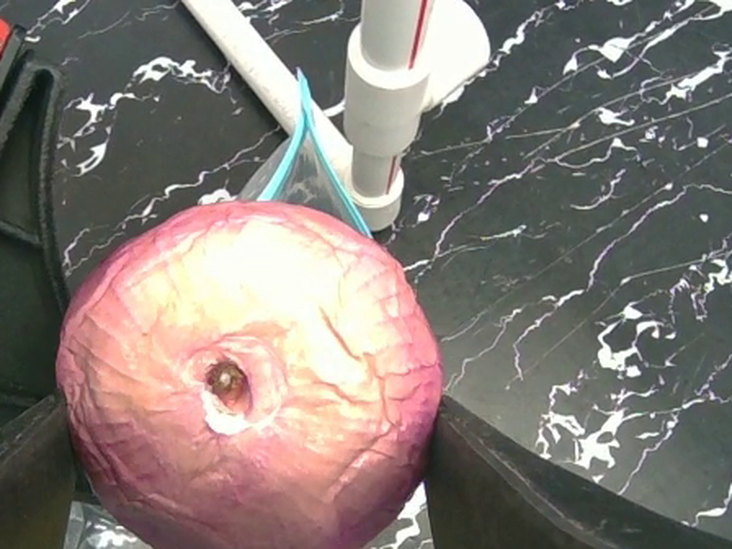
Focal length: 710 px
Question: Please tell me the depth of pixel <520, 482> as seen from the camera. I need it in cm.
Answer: about 10.2cm

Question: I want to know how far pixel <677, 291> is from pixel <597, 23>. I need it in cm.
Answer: about 18.1cm

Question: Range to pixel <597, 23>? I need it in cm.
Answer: about 48.9cm

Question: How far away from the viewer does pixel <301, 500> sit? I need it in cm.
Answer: about 11.7cm

